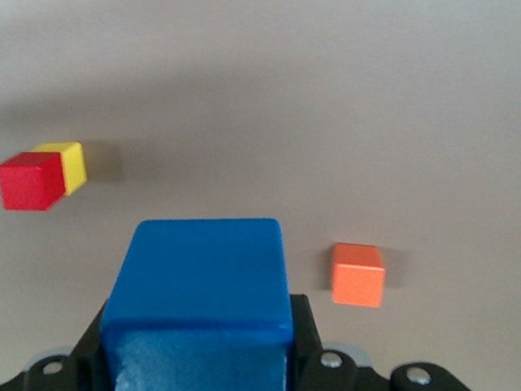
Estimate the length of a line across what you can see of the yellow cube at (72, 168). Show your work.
Actual size ≈ 5.9 cm
Opposite edges: (53, 144), (84, 183)
Size in the image = √((84 - 53)² + (183 - 144)²) = 50 px
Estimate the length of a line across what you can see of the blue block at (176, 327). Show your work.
Actual size ≈ 4.9 cm
Opposite edges: (101, 327), (292, 327)
Size in the image = 292 - 101 = 191 px
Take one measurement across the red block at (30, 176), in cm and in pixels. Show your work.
Actual size ≈ 6.3 cm
Opposite edges: (30, 152), (30, 210)
Size in the image = 210 - 152 = 58 px
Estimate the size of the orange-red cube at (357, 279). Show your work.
Actual size ≈ 6.4 cm
Opposite edges: (355, 304), (360, 245)
Size in the image = √((360 - 355)² + (304 - 245)²) = 59 px
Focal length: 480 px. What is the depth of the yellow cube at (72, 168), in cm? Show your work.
Depth = focal length · actual size / size in the image = 480 · 5.9 / 50 = 56.6 cm
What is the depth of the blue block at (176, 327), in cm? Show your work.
Depth = focal length · actual size / size in the image = 480 · 4.9 / 191 = 12.3 cm
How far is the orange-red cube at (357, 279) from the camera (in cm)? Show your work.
Depth = focal length · actual size / size in the image = 480 · 6.4 / 59 = 52.1 cm
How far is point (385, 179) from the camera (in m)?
0.527
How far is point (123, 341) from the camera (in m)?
0.120
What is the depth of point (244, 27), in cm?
50.1
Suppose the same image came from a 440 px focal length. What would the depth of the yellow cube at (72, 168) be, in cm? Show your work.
Depth = focal length · actual size / size in the image = 440 · 5.9 / 50 = 51.9 cm
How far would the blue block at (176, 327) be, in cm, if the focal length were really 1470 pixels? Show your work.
Depth = focal length · actual size / size in the image = 1470 · 4.9 / 191 = 37.7 cm
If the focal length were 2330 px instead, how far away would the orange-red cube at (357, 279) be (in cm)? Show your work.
Depth = focal length · actual size / size in the image = 2330 · 6.4 / 59 = 252.7 cm
